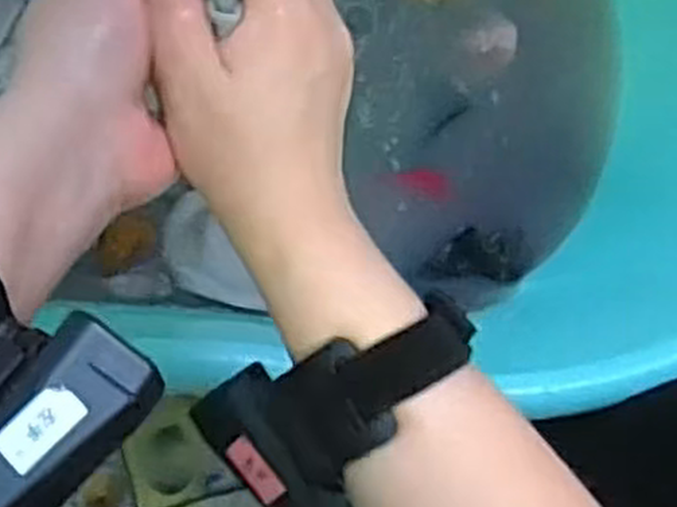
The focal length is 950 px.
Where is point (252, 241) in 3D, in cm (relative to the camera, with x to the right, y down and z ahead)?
(-2.9, -0.4, 32.3)

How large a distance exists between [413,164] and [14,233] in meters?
0.446

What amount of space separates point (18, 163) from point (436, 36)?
46.1 cm

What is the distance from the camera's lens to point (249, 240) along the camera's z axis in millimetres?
323

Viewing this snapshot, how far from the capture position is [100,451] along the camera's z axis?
0.889 feet

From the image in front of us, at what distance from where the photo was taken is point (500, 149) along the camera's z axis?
2.316ft

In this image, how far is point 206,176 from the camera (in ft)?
1.058

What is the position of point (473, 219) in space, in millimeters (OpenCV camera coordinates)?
(92, -25, 692)

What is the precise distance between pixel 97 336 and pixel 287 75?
0.108 metres

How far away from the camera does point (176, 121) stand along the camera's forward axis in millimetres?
318

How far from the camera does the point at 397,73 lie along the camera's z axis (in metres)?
0.678

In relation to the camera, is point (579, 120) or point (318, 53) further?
point (579, 120)

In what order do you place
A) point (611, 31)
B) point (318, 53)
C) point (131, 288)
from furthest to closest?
point (611, 31)
point (131, 288)
point (318, 53)

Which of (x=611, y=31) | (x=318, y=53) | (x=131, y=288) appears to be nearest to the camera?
(x=318, y=53)

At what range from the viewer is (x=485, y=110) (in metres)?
0.699

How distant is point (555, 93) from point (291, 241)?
46.2 cm

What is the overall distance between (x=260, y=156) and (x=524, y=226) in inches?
16.56

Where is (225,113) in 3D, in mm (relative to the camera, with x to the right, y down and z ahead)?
(-37, -46, 310)

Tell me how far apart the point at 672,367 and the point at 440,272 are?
0.554 feet

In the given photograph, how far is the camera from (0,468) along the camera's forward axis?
24.8 cm

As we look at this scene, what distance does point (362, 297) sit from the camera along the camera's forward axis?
31.8 centimetres

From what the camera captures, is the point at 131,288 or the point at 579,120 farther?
the point at 579,120
